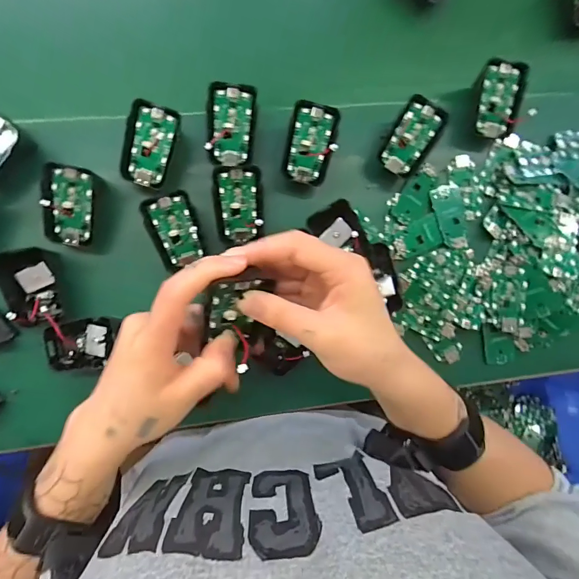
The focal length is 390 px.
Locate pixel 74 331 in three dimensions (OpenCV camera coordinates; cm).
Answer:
(-19.3, 3.8, 34.7)

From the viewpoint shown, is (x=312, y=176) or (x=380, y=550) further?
(x=312, y=176)

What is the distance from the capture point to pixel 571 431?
771mm

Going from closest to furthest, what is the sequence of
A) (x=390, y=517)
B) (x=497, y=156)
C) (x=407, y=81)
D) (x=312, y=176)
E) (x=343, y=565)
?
(x=343, y=565)
(x=390, y=517)
(x=312, y=176)
(x=497, y=156)
(x=407, y=81)

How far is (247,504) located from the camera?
0.238 m

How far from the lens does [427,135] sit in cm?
36.6

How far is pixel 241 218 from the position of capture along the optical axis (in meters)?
0.353

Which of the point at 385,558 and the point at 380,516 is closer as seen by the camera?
the point at 385,558

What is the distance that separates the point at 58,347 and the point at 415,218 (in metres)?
0.361

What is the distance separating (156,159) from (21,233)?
0.154 m

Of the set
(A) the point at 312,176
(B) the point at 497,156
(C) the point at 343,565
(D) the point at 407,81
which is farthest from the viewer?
(D) the point at 407,81

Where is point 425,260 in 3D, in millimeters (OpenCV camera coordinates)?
(139, -29, 394)

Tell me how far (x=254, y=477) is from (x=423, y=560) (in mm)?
120

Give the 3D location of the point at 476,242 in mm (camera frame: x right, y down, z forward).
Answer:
(196, -49, 403)

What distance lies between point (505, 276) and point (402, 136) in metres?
0.173

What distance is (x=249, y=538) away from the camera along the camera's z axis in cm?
21.5

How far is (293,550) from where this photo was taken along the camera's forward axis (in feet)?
0.675

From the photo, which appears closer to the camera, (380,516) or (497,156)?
(380,516)

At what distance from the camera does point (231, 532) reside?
0.718ft

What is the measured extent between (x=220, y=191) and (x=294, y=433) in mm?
224

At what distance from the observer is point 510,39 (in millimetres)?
428

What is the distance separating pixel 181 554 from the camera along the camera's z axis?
8.14 inches

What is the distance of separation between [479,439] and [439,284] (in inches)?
5.87
